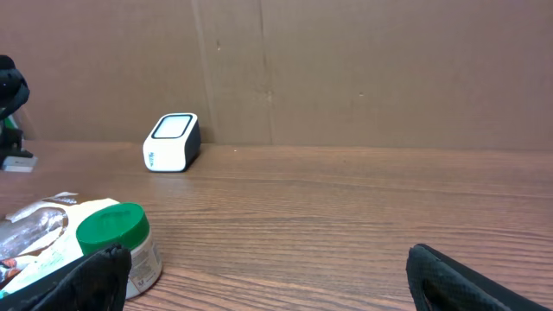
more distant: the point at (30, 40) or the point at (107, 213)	The point at (30, 40)
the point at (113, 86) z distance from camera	71 centimetres
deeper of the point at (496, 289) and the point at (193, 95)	The point at (193, 95)
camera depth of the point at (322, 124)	61 centimetres
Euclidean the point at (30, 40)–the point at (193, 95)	47 centimetres
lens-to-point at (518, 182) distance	44 centimetres
